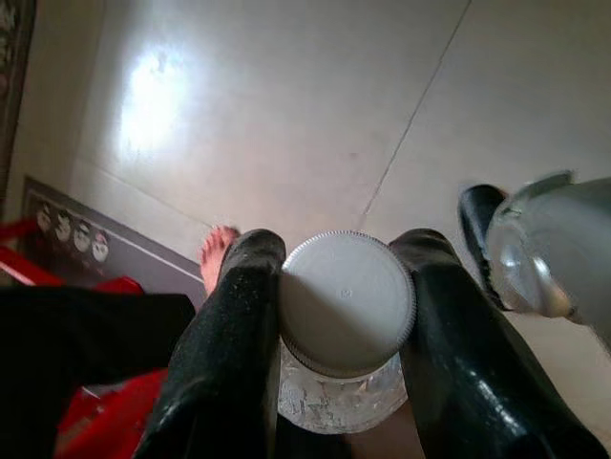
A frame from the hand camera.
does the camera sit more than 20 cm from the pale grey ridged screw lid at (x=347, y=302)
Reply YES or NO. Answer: NO.
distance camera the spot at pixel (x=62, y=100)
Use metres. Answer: 0.843 m.
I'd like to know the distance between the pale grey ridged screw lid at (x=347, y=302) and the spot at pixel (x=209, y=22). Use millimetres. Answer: 754 mm.
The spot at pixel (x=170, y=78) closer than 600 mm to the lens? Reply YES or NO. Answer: NO.
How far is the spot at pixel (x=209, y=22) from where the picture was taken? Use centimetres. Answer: 69.7 cm.
